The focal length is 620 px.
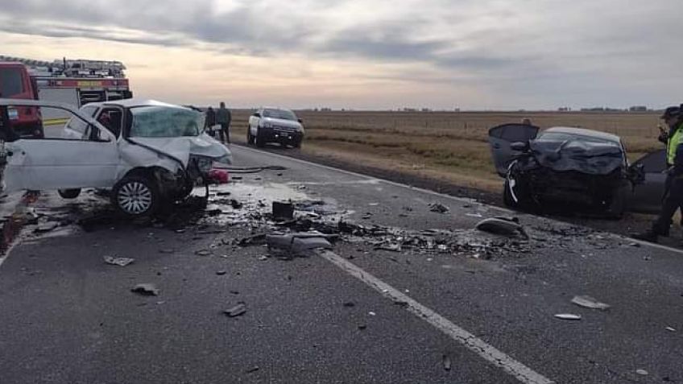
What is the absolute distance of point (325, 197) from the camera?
1188cm

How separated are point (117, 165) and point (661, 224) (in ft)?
25.4

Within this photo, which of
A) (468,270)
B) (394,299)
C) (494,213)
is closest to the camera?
(394,299)

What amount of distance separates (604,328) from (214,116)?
26.1 meters

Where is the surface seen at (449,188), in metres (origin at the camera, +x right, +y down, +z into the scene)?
(2.47, -0.07, 14.13)

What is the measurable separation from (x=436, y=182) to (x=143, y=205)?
8495 mm

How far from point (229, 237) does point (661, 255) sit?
17.5 ft

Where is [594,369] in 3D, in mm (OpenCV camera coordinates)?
(1630, 1149, 3998)

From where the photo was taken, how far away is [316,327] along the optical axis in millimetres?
4730

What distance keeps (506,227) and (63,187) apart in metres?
6.36

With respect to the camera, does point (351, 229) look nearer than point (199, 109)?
Yes

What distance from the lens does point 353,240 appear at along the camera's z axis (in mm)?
7977

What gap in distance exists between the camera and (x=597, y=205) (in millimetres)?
10047

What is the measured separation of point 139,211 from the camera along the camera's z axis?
30.0ft

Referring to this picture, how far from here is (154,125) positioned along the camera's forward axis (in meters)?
9.62

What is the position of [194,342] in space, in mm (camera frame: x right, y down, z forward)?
(-1045, 1071, 4402)

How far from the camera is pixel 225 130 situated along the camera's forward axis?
2859 centimetres

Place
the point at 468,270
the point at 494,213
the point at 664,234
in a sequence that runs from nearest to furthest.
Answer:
1. the point at 468,270
2. the point at 664,234
3. the point at 494,213

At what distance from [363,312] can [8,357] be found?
2.59m

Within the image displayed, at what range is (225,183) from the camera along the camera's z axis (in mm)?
13375

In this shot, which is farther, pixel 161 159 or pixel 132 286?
pixel 161 159

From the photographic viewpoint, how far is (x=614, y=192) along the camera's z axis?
9859 mm

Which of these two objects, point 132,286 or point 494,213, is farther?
point 494,213
